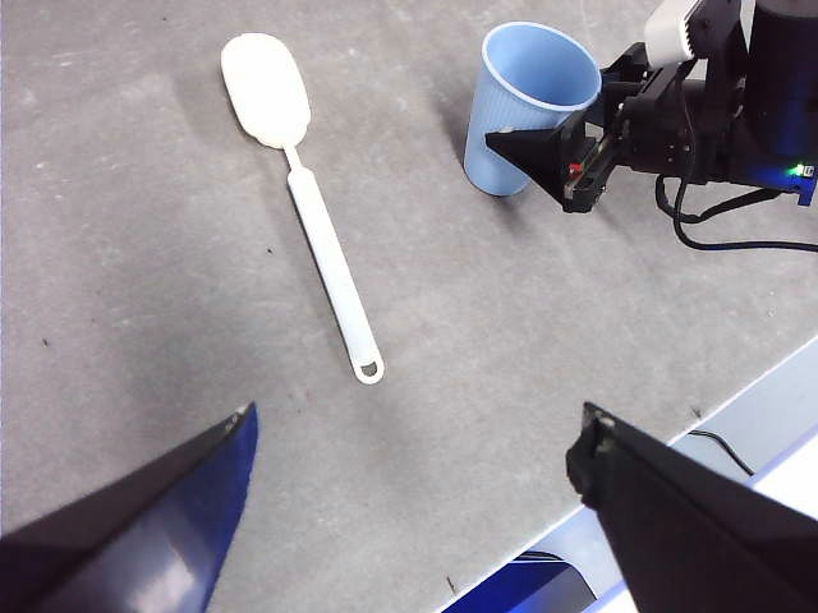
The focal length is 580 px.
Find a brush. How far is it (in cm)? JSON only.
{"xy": [308, 192], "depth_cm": 41.3}
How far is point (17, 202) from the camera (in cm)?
38.6
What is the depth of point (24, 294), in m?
0.360
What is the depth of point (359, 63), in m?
0.513
